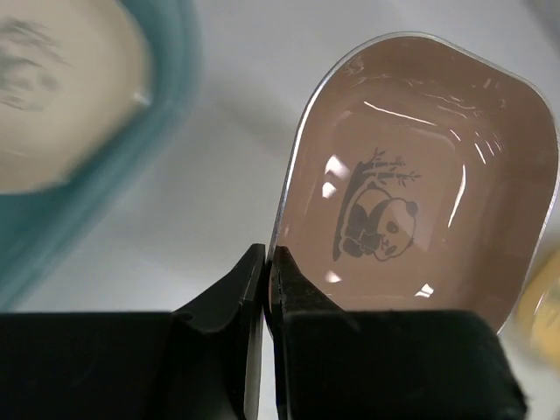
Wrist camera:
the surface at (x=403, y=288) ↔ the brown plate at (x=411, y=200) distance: 5cm.
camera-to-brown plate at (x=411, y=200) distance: 18cm.
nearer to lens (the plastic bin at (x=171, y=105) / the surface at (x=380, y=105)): The surface at (x=380, y=105).
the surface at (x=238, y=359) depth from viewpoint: 6cm.
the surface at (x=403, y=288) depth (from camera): 18cm.
